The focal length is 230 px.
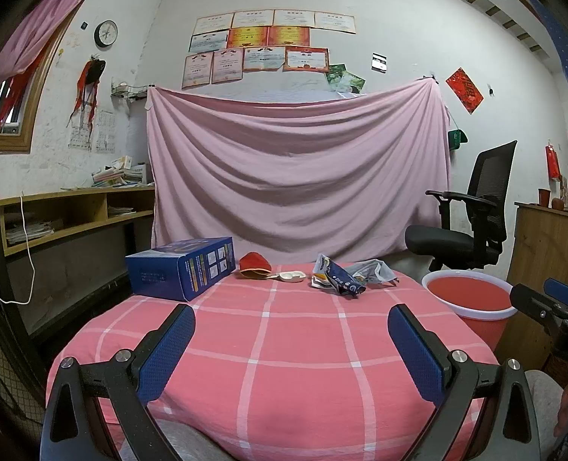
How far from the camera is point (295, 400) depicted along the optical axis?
0.516 ft

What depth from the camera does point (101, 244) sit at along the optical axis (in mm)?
1048

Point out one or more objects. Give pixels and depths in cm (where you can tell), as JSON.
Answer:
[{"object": "wide pink sheet", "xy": [295, 175], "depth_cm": 121.2}, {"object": "red paper ornament", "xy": [464, 90]}, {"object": "round clock", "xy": [106, 32]}]

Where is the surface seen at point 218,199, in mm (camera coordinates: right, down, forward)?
(-348, -170, 1203)

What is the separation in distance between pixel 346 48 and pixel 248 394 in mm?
1706

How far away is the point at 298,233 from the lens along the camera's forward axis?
4.103 ft

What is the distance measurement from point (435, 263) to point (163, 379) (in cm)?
112.7

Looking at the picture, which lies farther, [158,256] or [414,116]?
[414,116]

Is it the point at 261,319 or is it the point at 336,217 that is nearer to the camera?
the point at 261,319

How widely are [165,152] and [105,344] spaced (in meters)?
1.208

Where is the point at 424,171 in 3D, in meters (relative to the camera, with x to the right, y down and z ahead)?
(0.856, -0.373, 1.196)

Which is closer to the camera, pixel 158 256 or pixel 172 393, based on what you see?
pixel 172 393

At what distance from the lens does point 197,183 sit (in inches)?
46.60

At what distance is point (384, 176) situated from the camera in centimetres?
122.4

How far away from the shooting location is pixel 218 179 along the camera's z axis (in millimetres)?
1203

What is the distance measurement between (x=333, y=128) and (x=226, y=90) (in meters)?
0.684

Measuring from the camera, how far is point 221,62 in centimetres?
115.6

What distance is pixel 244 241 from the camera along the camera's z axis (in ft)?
4.150
